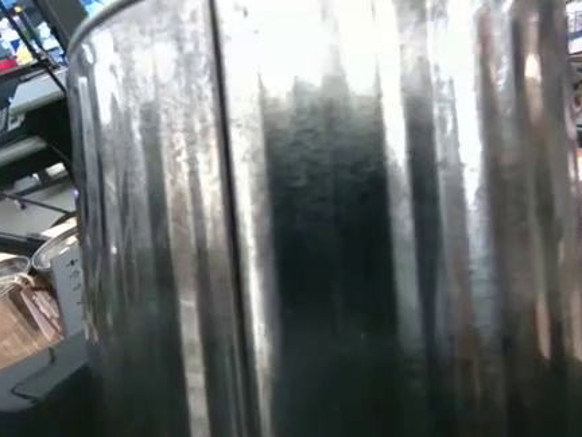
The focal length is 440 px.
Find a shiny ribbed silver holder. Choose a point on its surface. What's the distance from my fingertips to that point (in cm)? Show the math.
Where the fingertips would meet: pixel (335, 309), depth ≈ 10.9 cm
Shiny ribbed silver holder: pixel (330, 236), depth ≈ 5.6 cm
Ahead = object depth - fingertip depth = 5.6 - 10.9 = -5.3 cm
Right of the fingertips ≈ -0.6 cm
Down from the fingertips ≈ -1.8 cm
Distance = sqrt(ahead^2 + right^2 + down^2) = sqrt((-5.3)^2 + (-0.6)^2 + (-1.8)^2) = 5.6 cm
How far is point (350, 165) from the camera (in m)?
0.056
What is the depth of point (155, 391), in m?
0.061
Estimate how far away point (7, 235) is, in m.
0.502
